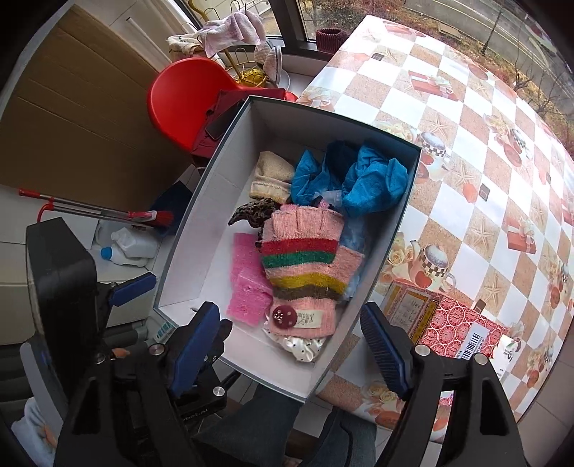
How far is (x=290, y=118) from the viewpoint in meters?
0.240

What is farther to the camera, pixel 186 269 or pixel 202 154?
pixel 202 154

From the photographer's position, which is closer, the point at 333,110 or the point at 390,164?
the point at 390,164

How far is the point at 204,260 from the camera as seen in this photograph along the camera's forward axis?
0.978ft

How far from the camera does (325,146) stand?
0.280 meters

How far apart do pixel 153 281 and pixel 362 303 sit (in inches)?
7.99

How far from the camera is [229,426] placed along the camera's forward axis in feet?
0.869

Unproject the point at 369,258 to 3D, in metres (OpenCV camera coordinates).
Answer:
(0.090, 0.014, 0.238)

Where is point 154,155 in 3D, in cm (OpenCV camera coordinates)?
(-57.4, -38.7, 76.1)

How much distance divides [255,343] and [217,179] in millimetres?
215

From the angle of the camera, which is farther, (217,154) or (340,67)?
(340,67)

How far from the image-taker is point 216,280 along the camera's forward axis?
0.313 meters

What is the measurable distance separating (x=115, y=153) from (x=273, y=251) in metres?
0.801

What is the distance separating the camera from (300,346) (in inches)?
9.37

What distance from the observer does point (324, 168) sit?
248 mm

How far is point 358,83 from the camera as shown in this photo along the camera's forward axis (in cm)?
28.9

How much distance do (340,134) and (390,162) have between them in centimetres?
8.3

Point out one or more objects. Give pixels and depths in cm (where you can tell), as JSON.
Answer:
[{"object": "red printed carton", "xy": [448, 323], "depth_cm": 11.8}, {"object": "white dotted scrunchie", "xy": [301, 345], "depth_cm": 23.8}, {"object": "pink striped knit glove", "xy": [305, 266], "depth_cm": 22.5}, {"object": "checkered tablecloth", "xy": [484, 161]}]
